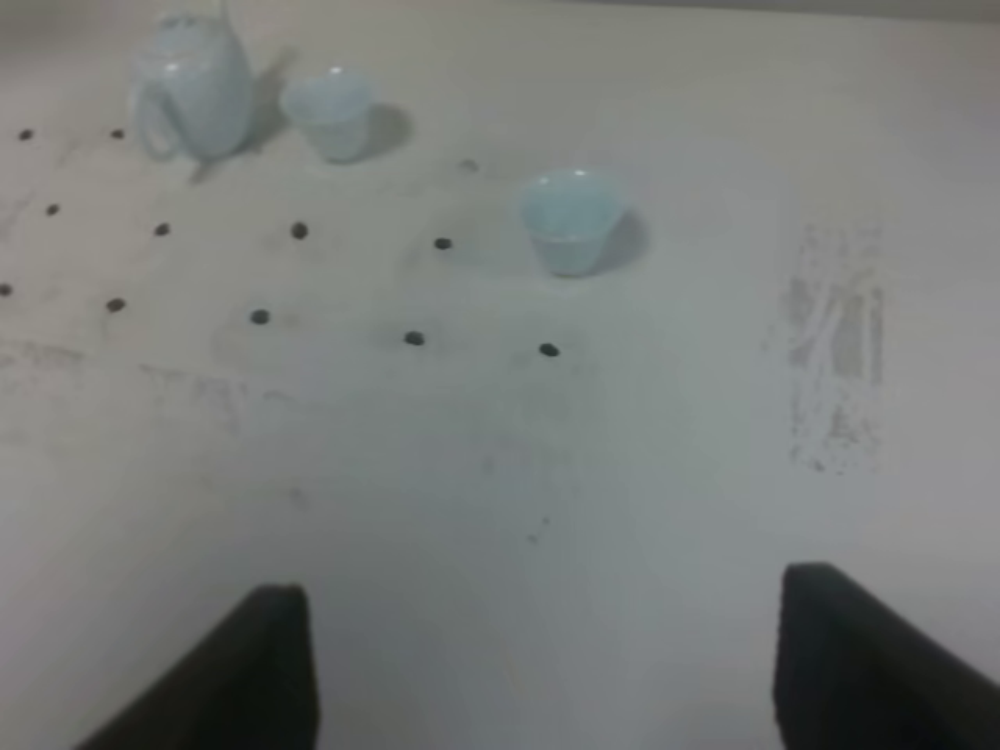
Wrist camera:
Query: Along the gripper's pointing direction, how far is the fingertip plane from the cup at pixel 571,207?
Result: around 41.8 centimeters
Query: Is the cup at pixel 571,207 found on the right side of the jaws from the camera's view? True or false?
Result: true
